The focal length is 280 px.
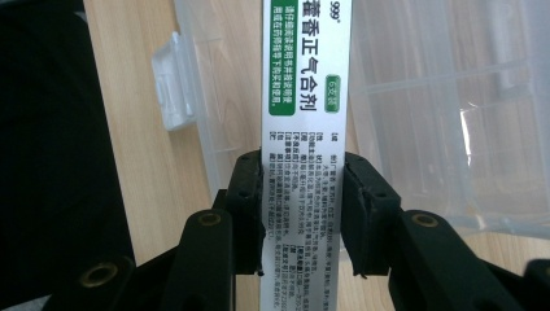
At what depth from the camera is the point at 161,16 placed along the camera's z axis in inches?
11.70

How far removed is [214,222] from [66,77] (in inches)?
14.91

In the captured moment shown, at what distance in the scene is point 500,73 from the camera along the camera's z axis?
32.5cm

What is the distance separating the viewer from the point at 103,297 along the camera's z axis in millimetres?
51

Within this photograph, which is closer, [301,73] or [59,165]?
[301,73]

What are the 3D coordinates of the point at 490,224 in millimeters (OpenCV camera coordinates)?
(256, 82, 330)

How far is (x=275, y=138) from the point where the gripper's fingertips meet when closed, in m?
0.02

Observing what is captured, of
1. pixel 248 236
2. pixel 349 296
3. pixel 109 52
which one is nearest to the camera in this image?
pixel 248 236

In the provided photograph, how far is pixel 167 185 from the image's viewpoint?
0.30m

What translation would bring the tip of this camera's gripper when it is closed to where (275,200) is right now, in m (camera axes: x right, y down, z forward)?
(-0.008, 0.009, -0.017)

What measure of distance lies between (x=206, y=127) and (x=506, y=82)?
0.35m

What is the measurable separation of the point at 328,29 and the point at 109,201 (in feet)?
1.13

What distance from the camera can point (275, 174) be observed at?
9.5cm

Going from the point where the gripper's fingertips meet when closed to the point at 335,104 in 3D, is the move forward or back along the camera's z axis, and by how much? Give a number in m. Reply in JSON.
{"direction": "back", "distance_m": 0.021}

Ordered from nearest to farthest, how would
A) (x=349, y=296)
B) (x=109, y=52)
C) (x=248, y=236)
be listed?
1. (x=248, y=236)
2. (x=109, y=52)
3. (x=349, y=296)

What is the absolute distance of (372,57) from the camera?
1.031ft

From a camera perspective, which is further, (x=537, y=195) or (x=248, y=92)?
(x=537, y=195)

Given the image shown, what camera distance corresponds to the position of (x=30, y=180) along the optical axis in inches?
12.91

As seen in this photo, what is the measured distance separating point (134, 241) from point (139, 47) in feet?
0.68

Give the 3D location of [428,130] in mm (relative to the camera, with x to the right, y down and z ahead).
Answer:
(177, -29, 321)

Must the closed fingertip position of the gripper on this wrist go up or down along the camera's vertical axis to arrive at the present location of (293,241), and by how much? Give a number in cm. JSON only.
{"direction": "down", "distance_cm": 2.3}

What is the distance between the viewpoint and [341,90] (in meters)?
0.09

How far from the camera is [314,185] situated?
0.10 metres

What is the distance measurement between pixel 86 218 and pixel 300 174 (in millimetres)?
344

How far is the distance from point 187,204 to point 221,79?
13.9 cm

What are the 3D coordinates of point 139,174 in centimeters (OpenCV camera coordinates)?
(-14.4, 2.0, 30.0)

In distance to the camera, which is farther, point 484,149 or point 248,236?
point 484,149
